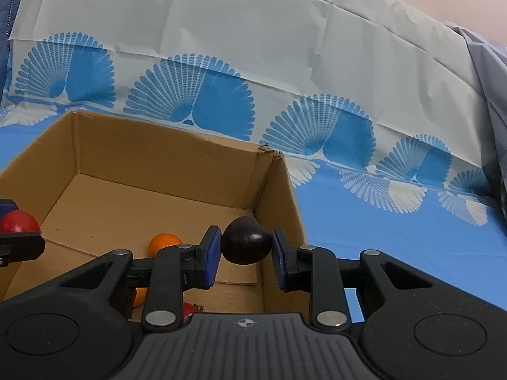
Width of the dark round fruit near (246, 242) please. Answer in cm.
~2.3 centimeters.
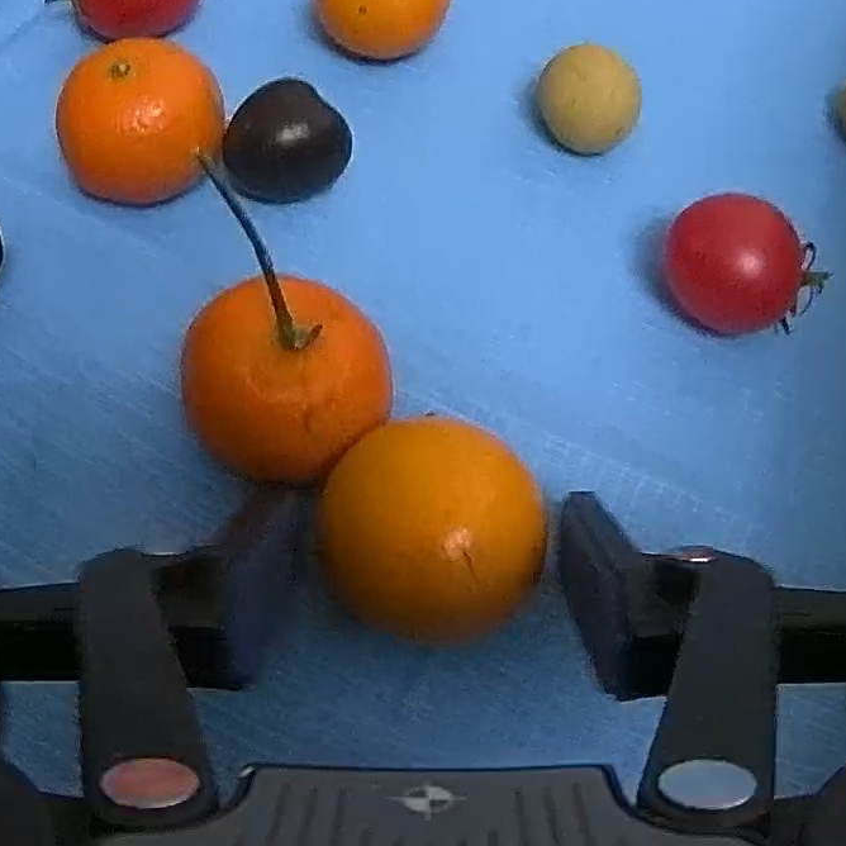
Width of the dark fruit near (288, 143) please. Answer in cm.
~2.8 centimeters.
